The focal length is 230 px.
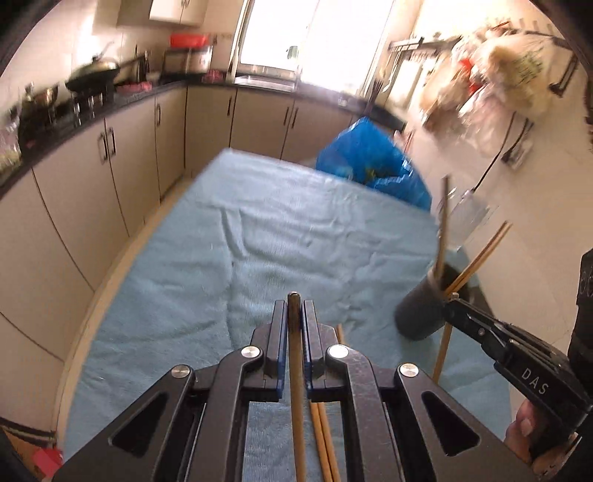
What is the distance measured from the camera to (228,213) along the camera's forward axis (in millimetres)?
375

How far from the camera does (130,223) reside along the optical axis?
1.030 metres

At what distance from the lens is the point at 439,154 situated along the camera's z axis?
33.03 inches

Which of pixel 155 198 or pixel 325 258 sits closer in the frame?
pixel 325 258

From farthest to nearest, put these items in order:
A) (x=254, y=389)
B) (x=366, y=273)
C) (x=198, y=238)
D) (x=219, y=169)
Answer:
(x=219, y=169)
(x=366, y=273)
(x=198, y=238)
(x=254, y=389)

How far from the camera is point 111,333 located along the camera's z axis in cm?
18.6

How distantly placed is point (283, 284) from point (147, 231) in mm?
1259

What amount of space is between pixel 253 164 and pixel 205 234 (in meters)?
0.258

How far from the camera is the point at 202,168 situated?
1563 millimetres

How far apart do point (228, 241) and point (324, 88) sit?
1453 mm

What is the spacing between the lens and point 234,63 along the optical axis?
1.227m

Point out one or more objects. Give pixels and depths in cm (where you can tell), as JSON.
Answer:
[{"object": "wok", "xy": [94, 72]}, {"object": "blue cloth", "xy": [281, 230], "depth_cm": 38.1}]

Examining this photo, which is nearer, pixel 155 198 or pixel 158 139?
pixel 158 139

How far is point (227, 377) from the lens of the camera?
0.065 m

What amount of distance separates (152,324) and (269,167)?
42.8 centimetres

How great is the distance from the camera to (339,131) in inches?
51.23

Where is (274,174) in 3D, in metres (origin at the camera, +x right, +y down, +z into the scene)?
(-0.046, -0.168, 0.500)

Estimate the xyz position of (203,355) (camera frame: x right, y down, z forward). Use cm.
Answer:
(-9.9, 11.6, 21.4)
